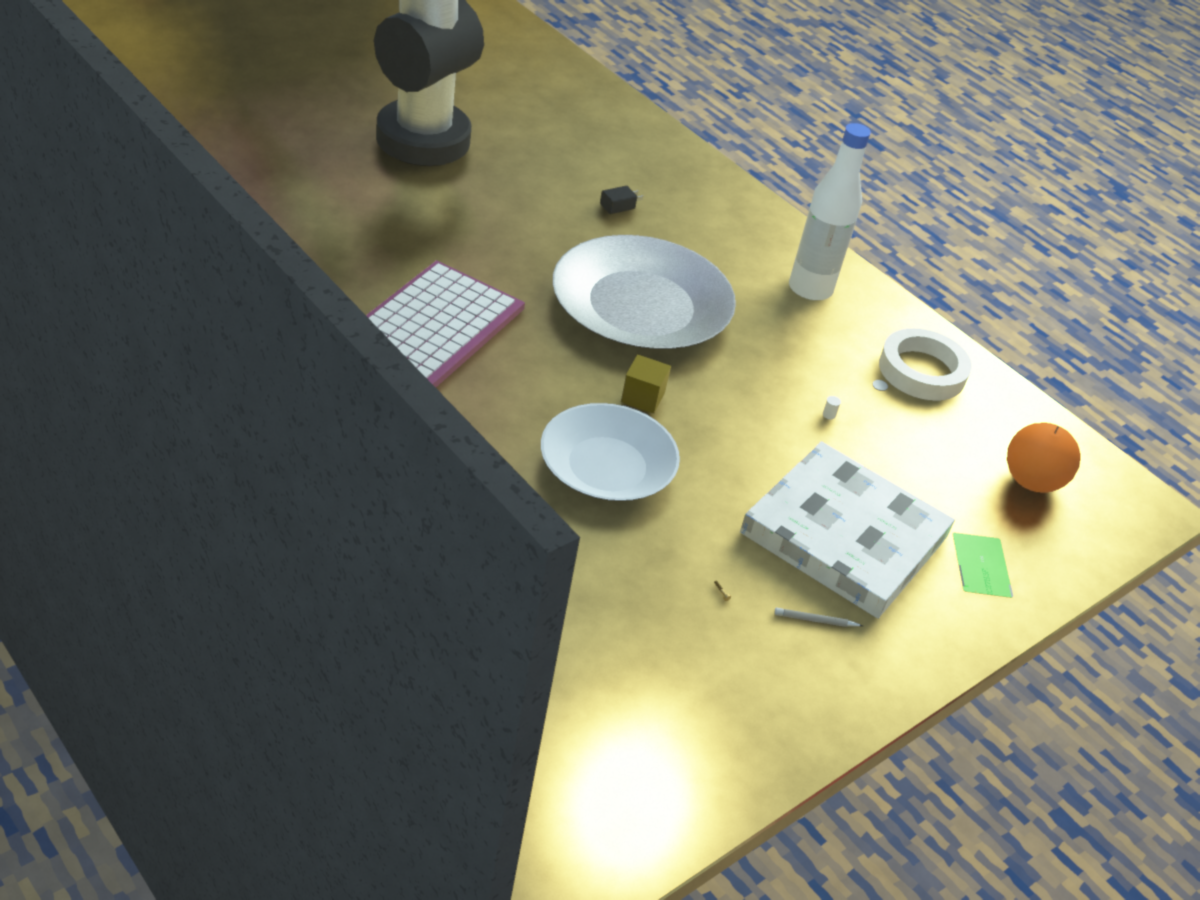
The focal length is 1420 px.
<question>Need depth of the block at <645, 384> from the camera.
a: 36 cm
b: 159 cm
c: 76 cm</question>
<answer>b: 159 cm</answer>
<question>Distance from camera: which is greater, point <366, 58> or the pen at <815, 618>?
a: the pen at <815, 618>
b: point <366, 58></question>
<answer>b: point <366, 58></answer>
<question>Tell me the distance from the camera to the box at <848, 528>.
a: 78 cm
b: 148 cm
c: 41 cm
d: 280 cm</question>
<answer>b: 148 cm</answer>
